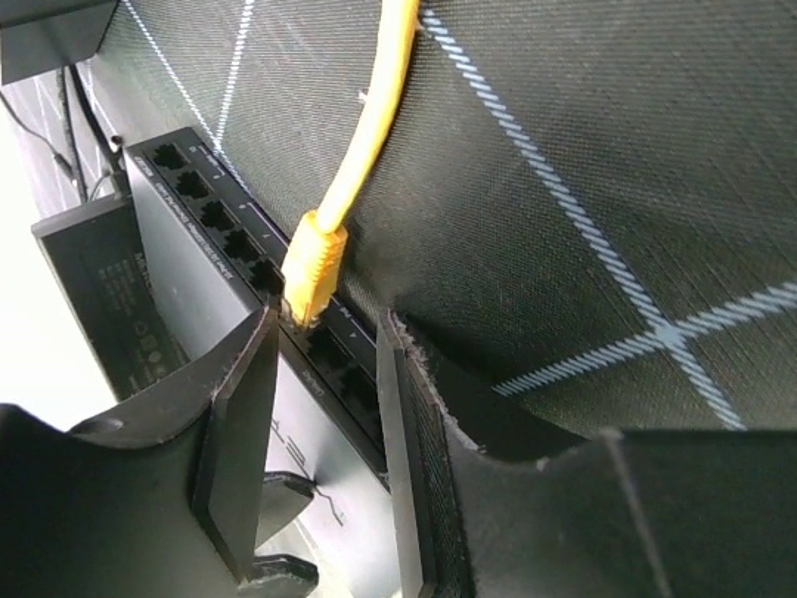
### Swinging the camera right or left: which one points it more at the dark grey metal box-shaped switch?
Left.

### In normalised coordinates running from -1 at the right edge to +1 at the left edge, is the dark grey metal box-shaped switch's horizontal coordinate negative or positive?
Positive.

